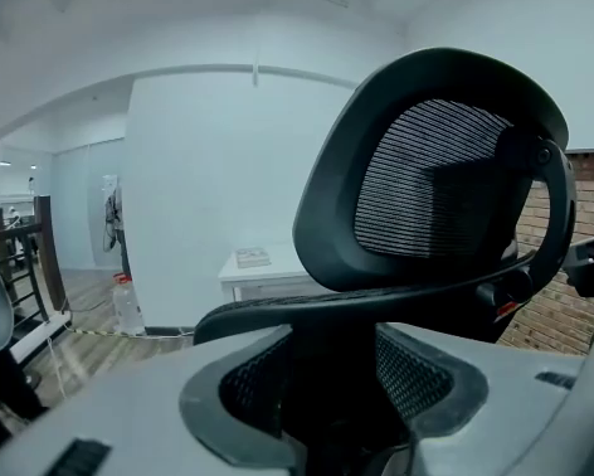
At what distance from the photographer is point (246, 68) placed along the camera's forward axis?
1.178m

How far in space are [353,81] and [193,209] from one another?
65.24 inches

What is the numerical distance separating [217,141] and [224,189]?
14.00 inches

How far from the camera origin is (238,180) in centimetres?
136.5

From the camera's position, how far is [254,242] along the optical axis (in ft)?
4.816

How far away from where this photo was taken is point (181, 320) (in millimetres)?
1492

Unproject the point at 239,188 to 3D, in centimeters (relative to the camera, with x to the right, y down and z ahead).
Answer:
(-42.5, -36.0, 137.7)

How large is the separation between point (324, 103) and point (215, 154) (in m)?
0.924

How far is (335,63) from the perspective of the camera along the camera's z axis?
1242 millimetres

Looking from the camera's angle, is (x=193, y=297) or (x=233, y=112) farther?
(x=193, y=297)

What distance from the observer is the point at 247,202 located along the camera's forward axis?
1.404 metres

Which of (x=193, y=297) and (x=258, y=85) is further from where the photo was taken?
(x=193, y=297)

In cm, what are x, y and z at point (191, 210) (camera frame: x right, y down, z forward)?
(-77.8, -19.3, 135.4)

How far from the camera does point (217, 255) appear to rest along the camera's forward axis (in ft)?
4.733

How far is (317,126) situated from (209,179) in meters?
0.909

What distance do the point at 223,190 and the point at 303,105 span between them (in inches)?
35.39

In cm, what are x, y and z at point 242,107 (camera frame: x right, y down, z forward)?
(-44.0, -95.7, 125.8)

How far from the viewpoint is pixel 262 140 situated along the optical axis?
4.367 feet

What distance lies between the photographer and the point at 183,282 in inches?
56.63

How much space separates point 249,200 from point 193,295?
34.84 inches
